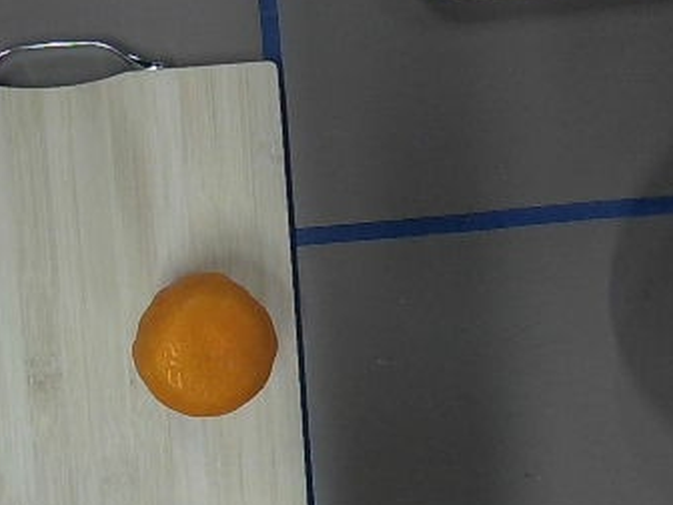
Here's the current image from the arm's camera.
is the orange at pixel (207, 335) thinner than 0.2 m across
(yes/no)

yes

